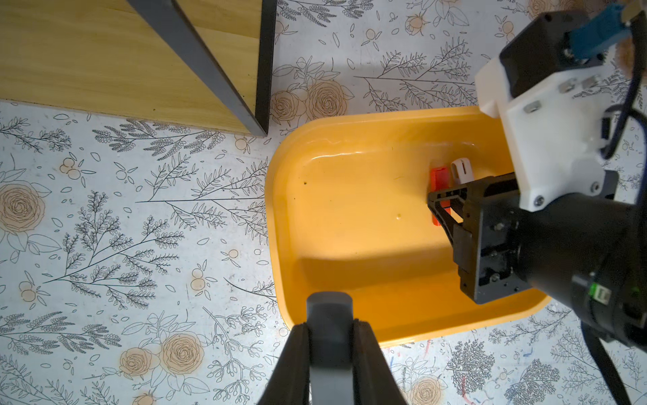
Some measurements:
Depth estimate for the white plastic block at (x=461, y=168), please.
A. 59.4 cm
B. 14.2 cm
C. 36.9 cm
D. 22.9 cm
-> D.
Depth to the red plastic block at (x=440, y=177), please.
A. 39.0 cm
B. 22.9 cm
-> B.
